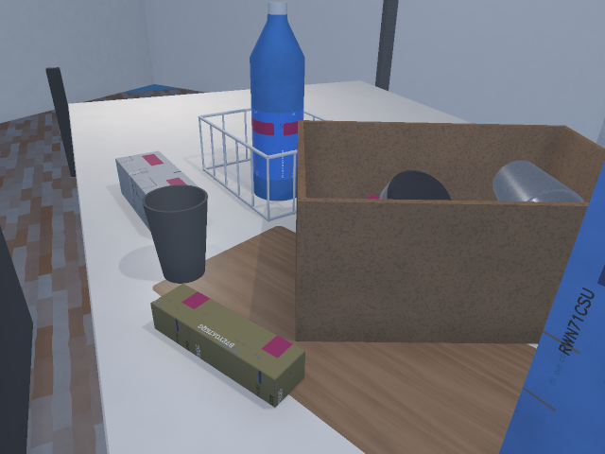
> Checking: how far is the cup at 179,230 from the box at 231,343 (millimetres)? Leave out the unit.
166
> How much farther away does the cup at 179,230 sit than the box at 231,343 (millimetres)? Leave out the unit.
99
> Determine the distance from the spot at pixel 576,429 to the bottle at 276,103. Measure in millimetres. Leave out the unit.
588
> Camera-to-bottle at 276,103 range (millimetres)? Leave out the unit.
727
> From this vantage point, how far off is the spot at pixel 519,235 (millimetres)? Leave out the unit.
443
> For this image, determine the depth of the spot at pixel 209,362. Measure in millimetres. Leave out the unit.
471
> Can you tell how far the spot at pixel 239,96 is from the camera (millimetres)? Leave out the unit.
1455
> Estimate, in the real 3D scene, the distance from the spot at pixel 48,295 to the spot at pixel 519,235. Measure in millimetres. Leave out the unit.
1761
